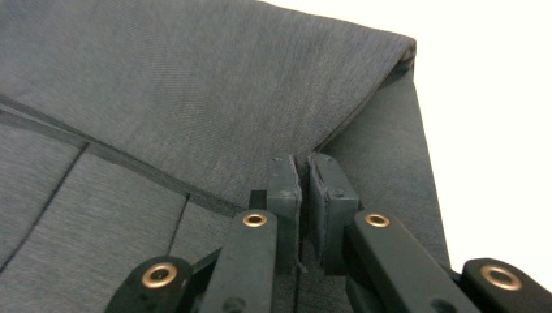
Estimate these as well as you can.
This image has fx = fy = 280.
Of the spot at <250, 28> and the spot at <103, 104>, the more distant from the viewpoint is the spot at <250, 28>.
Of the spot at <149, 29> and the spot at <254, 101>, the more distant from the viewpoint is the spot at <149, 29>.
From the viewpoint of this photo, the skirt fabric at <195, 91> is six inches away.
The spot at <275, 60> has a depth from the camera of six inches.
